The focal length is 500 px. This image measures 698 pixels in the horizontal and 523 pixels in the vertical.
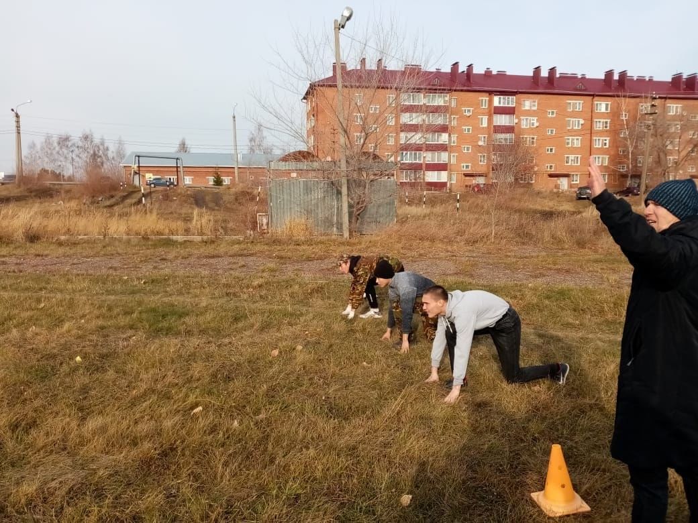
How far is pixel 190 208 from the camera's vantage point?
28844 millimetres

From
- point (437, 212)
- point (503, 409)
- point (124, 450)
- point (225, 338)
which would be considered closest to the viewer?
point (124, 450)

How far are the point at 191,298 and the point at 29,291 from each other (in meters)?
3.06

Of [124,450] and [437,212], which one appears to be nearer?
[124,450]

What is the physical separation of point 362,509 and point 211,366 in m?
2.62

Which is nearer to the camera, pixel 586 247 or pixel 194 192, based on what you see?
pixel 586 247

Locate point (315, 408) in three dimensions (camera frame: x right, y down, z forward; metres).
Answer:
(-0.28, 1.22, 4.13)

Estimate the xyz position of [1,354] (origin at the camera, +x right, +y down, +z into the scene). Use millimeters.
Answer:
(-3724, 995, 5324)

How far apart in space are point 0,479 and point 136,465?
0.79 m

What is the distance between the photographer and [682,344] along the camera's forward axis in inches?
82.0

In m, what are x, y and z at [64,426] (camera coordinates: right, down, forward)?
(-2.15, 1.24, 3.75)

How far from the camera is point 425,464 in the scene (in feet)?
10.9

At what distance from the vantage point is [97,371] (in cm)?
496

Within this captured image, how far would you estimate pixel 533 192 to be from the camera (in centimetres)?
4691

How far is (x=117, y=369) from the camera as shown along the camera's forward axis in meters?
5.01

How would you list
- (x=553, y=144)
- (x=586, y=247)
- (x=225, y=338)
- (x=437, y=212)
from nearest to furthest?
1. (x=225, y=338)
2. (x=586, y=247)
3. (x=437, y=212)
4. (x=553, y=144)

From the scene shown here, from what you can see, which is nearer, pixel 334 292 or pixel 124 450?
pixel 124 450

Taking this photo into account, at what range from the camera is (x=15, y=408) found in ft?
13.2

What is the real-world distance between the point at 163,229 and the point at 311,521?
15809 mm

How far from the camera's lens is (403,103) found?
18.1 metres

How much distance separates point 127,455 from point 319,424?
4.41ft

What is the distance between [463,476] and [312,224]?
1507cm

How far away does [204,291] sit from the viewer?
8.90 meters
